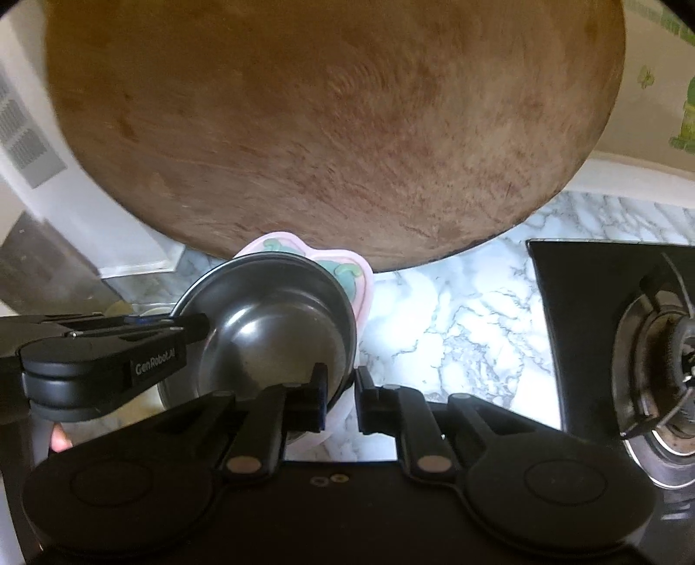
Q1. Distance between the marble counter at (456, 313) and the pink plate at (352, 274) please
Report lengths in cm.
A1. 14.0

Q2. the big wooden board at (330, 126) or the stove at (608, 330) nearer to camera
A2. big wooden board

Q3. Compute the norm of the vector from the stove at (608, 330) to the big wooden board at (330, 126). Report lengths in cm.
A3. 29.4

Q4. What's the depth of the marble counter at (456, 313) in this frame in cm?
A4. 27.5

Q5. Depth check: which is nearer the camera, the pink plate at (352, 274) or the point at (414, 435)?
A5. point at (414, 435)

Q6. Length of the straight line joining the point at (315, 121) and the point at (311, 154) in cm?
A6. 2.5

